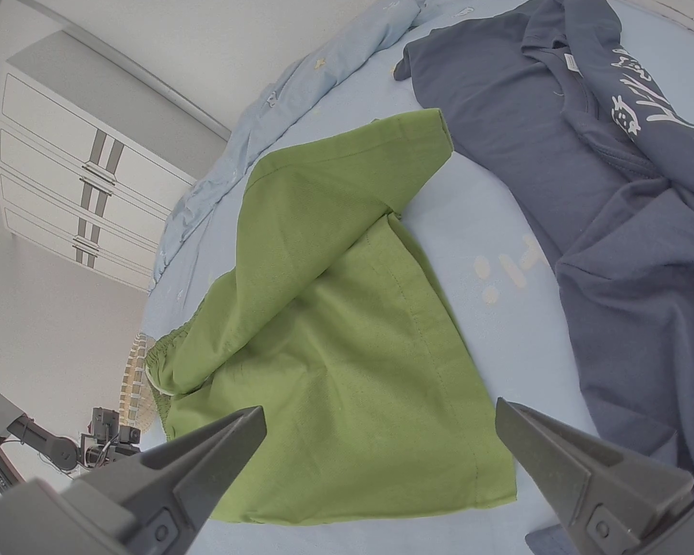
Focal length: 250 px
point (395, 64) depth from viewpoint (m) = 0.356
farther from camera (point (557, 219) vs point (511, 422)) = point (557, 219)
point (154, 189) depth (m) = 1.235
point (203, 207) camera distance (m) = 0.768
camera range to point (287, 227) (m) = 0.190
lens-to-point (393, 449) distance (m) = 0.131
